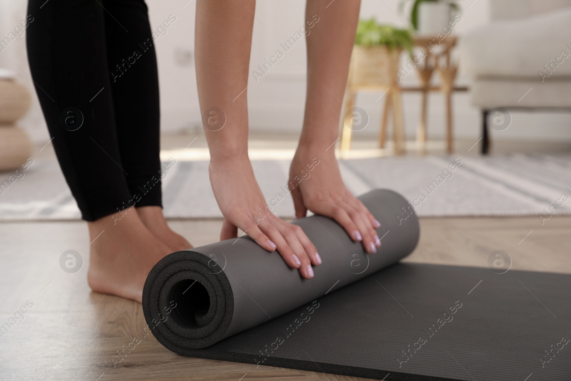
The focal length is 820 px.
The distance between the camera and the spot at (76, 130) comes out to one hundred fifty-two centimetres.
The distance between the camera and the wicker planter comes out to three hundred sixteen centimetres.
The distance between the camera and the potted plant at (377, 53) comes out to three hundred fourteen centimetres.
